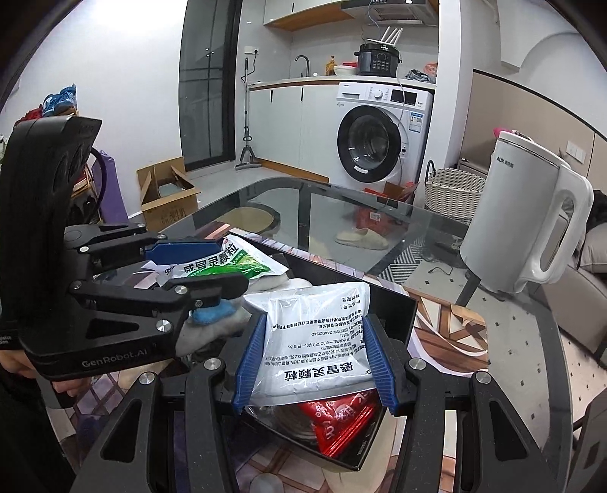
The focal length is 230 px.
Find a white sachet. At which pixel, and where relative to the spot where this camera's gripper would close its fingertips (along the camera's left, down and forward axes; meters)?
(315, 341), offset (0.001, 0.006, -0.009)

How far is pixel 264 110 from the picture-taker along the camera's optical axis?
182.0cm

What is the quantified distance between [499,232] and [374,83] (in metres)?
1.28

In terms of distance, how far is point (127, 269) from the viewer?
0.26m

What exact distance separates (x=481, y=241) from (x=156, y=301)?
15.41 inches

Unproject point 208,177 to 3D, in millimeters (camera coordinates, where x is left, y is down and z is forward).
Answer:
(1036, -830, 1983)

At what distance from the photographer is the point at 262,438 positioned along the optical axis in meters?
0.13

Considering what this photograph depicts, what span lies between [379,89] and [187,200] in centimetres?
124.8

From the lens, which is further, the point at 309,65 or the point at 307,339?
the point at 309,65

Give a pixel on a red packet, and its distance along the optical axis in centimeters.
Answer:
[342, 421], 9.4 centimeters

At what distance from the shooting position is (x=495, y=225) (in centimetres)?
26.0

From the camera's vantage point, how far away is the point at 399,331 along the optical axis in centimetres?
15.8

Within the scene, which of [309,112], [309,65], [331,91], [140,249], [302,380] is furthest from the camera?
[309,65]

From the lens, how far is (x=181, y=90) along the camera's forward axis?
1391 millimetres

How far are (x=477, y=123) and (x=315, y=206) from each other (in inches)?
60.66

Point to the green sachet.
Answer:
(235, 266)

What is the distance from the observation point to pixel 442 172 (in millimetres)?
1019

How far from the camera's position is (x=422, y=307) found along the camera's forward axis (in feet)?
0.80

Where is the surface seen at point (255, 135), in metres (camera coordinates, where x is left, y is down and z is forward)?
(0.598, -1.285, 2.041)

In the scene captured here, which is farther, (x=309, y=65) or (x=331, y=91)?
(x=309, y=65)
